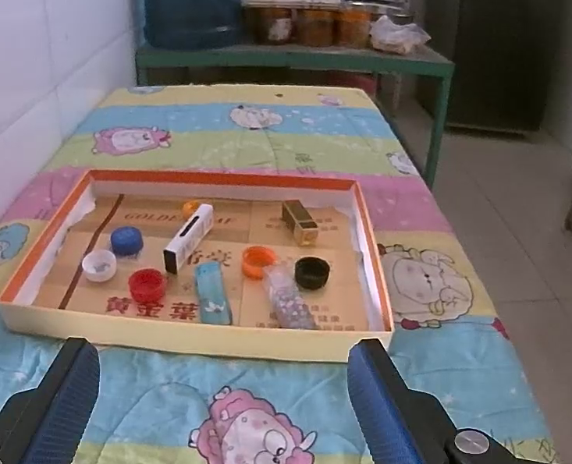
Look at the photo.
**Question:** Which one is more distant from the lens: the teal lighter at pixel (213, 293) or the spot at pixel (552, 325)?
**Answer:** The spot at pixel (552, 325) is the farther one.

**Question:** Find the distance between the red cap at pixel (147, 285) and the camera. Measure in metres.
**Answer:** Maybe 0.386 meters.

**Question:** Along the viewing direction, how far away is the blue cap at pixel (127, 239)? Measure in metres.
**Answer:** 0.421 meters from the camera.

**Question:** How far do you reckon the red cap at pixel (147, 285) is from the spot at pixel (327, 22)? Measure in metres.
**Answer:** I get 0.990 meters.

**Question:** Need depth of the shallow cardboard tray at pixel (374, 256) from the camera. Measure in metres.
**Answer:** 0.408 meters.

**Question:** Order the spot at pixel (2, 430) and the gold box at pixel (300, 223) by distance to the camera: which is closest?
**Answer:** The spot at pixel (2, 430) sits closer.

**Question:** The teal lighter at pixel (213, 293) from the blue cap at pixel (127, 239), distance? Measure in metres.
**Answer:** I'd say 0.106 meters.

**Question:** Range to the white marker at pixel (187, 239)? Measure in metres.
**Answer:** Roughly 0.414 meters from the viewpoint.

